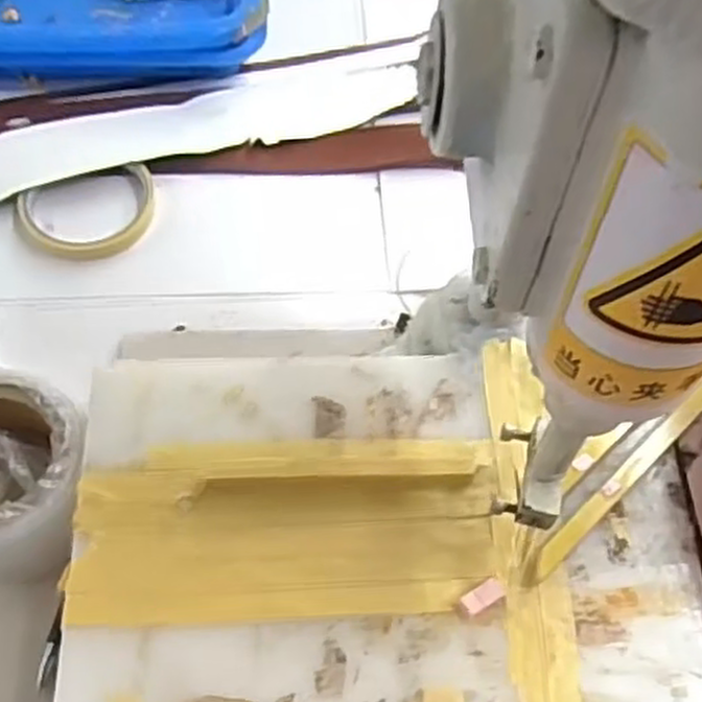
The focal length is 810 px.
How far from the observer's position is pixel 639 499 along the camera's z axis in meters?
0.39

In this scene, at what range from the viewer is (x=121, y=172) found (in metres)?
0.58

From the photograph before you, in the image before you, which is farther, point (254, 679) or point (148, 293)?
point (148, 293)

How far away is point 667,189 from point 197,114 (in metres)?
0.46

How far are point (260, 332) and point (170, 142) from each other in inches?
5.97

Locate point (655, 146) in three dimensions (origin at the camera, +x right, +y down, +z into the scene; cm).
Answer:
(6.6, -4.2, 18.7)

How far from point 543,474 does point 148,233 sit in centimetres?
33.4

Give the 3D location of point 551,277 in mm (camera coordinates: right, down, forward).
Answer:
(57, -19, 237)

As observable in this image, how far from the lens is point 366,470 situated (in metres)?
0.39

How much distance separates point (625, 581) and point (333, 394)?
0.17 m

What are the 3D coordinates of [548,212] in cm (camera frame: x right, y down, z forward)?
(5.1, -3.3, 21.8)

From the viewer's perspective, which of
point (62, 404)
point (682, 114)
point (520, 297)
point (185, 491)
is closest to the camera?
point (682, 114)

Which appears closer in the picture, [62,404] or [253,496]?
[253,496]

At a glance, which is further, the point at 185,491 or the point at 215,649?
the point at 185,491

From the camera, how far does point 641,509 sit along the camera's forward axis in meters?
0.39

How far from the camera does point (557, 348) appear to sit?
0.820 ft

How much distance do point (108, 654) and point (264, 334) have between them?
0.767 feet

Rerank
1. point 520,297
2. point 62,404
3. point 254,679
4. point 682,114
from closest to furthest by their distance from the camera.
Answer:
point 682,114 < point 520,297 < point 254,679 < point 62,404

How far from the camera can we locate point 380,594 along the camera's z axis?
361mm

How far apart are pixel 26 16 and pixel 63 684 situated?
48.8 centimetres

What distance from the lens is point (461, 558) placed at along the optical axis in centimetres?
37.1

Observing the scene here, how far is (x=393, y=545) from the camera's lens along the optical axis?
0.37 meters

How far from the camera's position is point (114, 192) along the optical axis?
568mm
